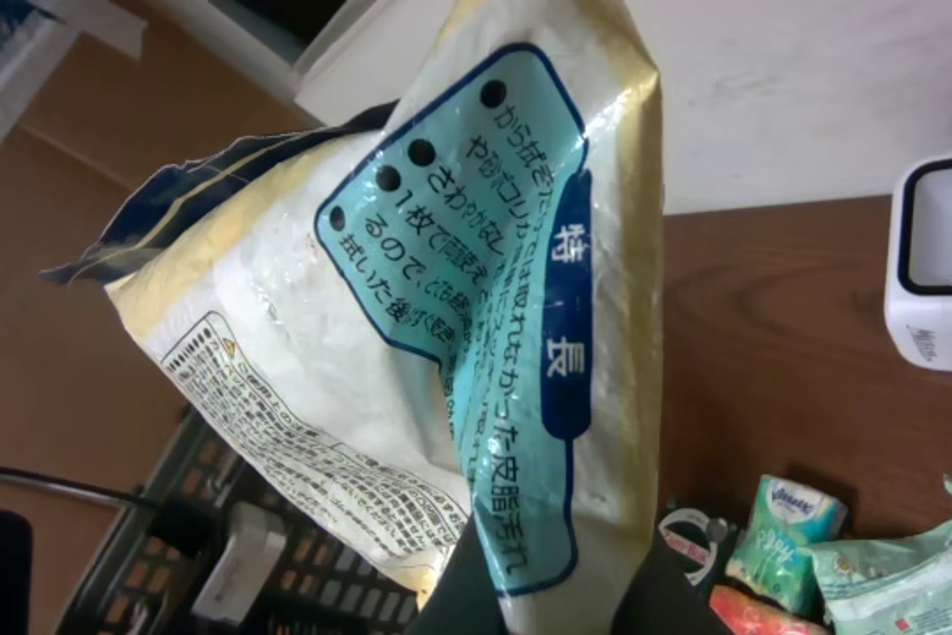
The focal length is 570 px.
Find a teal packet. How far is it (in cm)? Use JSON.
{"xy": [799, 514], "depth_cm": 36.6}
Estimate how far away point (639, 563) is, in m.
0.065
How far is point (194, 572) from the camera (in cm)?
26.8
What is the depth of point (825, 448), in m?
0.405
